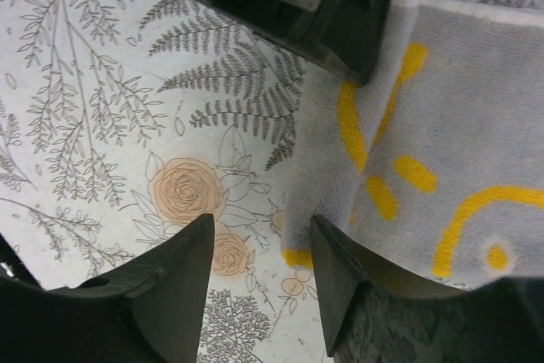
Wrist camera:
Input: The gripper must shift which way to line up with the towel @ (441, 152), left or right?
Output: right
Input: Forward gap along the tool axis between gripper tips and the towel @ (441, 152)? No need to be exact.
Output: approx. 3 centimeters
